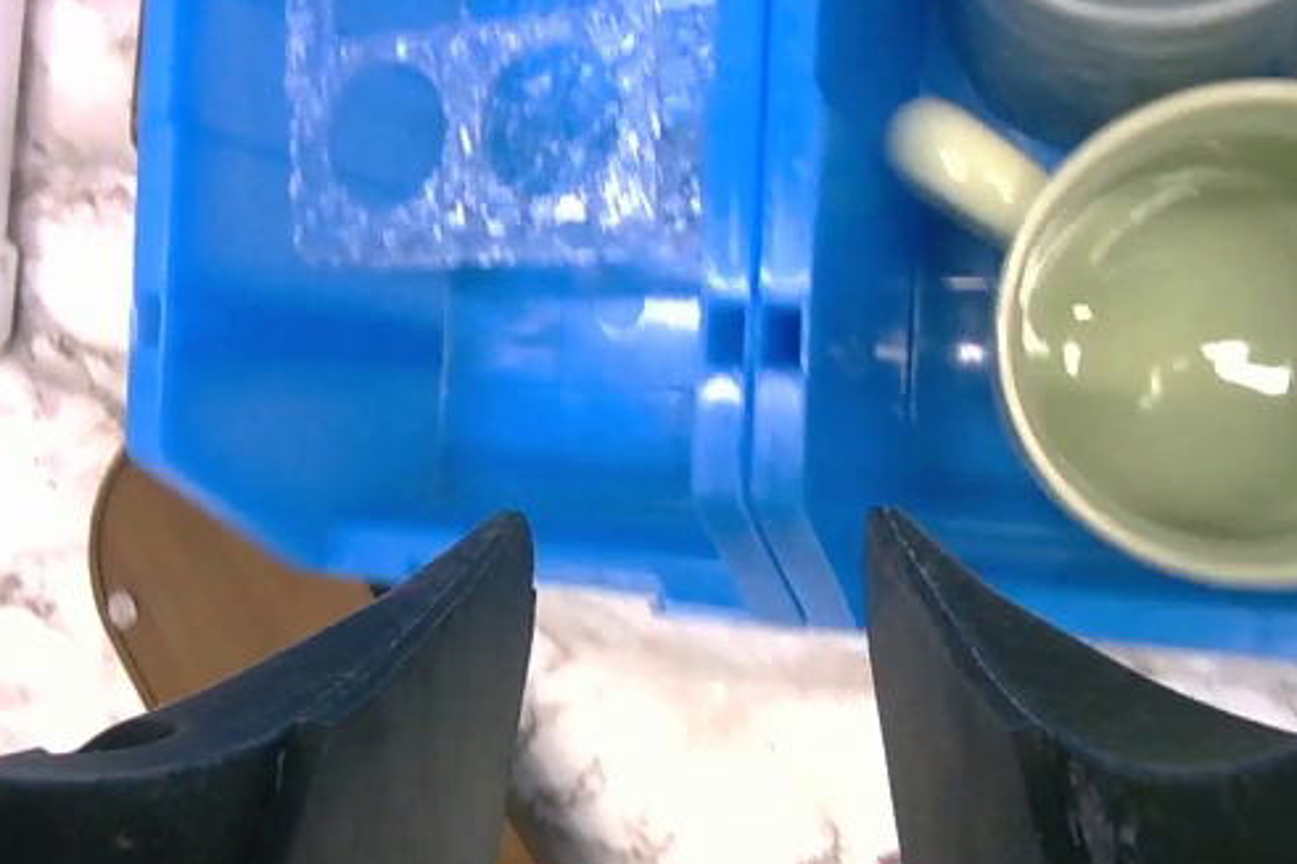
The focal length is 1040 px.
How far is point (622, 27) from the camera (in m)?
0.23
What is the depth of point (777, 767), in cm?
30.8
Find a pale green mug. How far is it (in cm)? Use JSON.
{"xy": [1271, 339], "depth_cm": 24.4}
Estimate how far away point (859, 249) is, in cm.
22.0
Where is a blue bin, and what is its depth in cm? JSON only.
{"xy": [344, 408], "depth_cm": 29.4}
